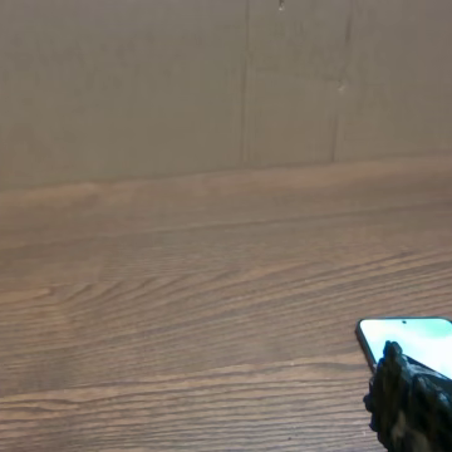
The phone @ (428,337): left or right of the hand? Right.
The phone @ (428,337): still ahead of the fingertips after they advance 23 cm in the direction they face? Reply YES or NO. NO.
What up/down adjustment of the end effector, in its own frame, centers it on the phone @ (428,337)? Down: 13.9 cm.
